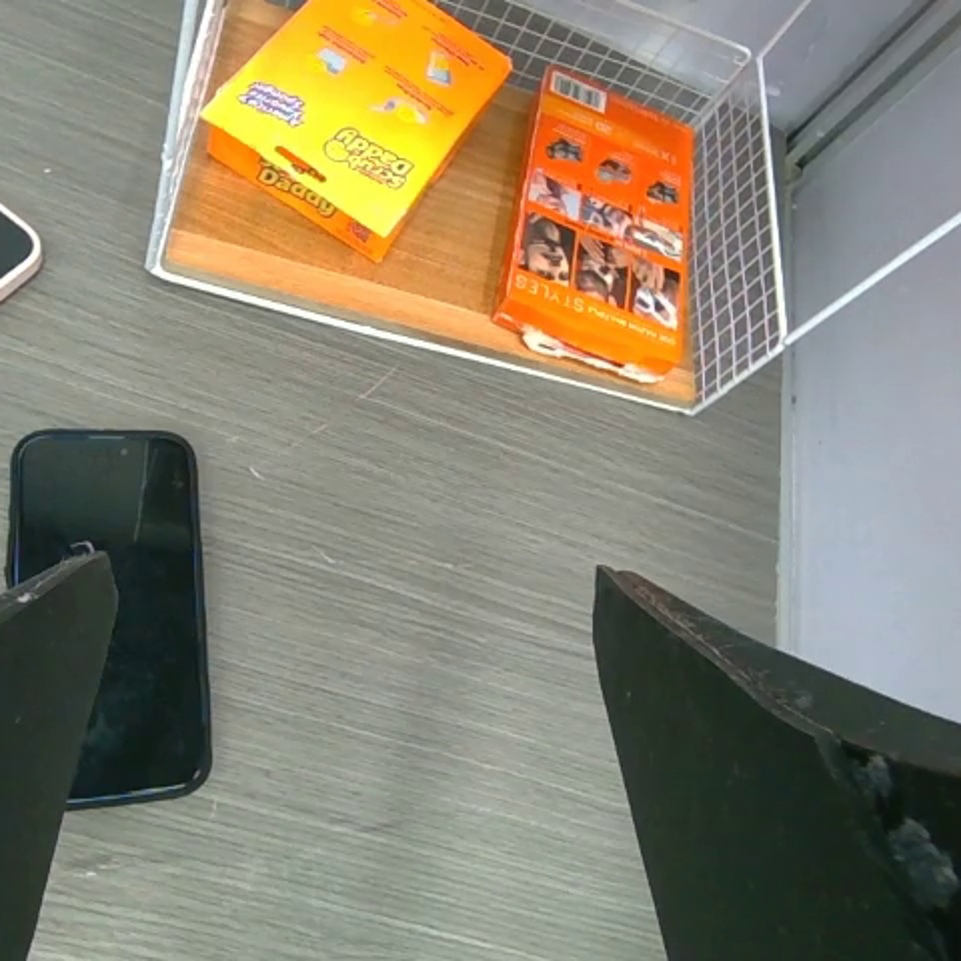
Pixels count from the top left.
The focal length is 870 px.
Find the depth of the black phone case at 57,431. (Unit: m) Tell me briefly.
The camera sees the black phone case at 57,431 at a depth of 0.364 m.
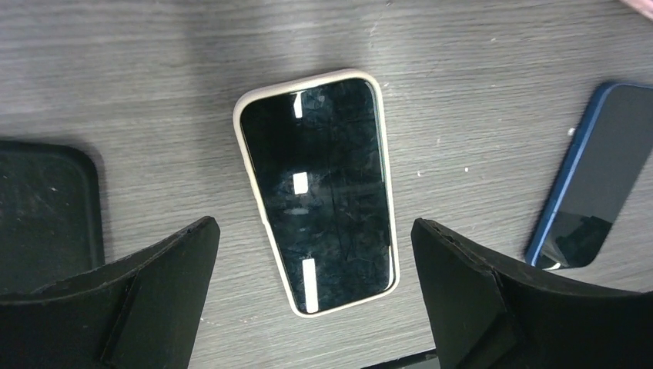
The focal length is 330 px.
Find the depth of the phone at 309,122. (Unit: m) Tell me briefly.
The camera sees the phone at 309,122 at a depth of 0.168 m.
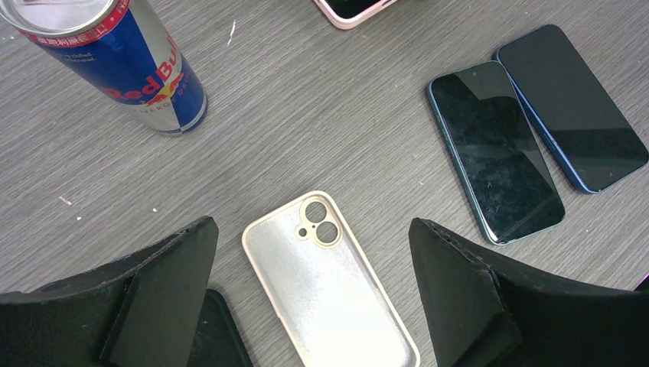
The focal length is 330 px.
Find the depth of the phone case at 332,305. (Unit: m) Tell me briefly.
The camera sees the phone case at 332,305 at a depth of 0.247 m.
